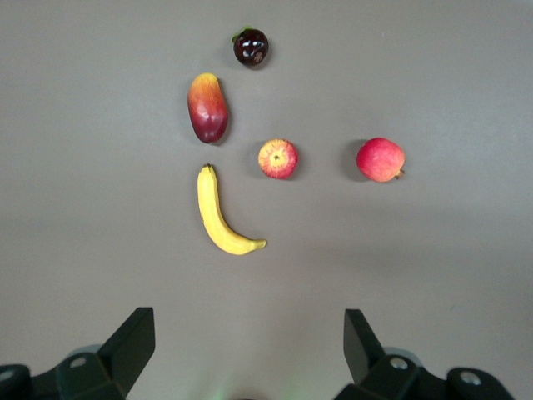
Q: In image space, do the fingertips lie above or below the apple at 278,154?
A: Below
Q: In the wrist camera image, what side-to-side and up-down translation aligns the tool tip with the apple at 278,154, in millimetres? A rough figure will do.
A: Right by 26mm / up by 111mm
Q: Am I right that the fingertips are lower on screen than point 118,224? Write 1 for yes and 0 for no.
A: 1
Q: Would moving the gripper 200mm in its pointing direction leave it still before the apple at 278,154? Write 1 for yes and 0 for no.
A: 1
